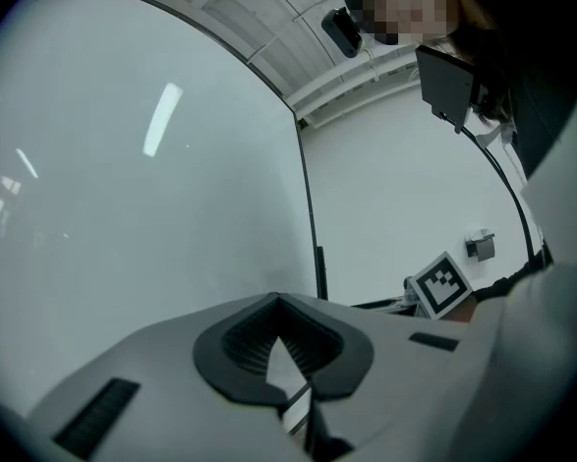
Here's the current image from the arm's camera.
**Of the spot at (144, 179) and the spot at (328, 212), which sits deeper in the scene? Tell me briefly.**
The spot at (328, 212) is further away.

**What margin of depth does the spot at (326, 216) have over the spot at (274, 220)? Tell me briefly.**
101.6 centimeters.

**whats closer to the camera the spot at (214, 161) or the spot at (333, 165)
Tell me briefly.**
the spot at (214, 161)

**10 centimeters: is the spot at (262, 223) farther than that from the camera?**
Yes

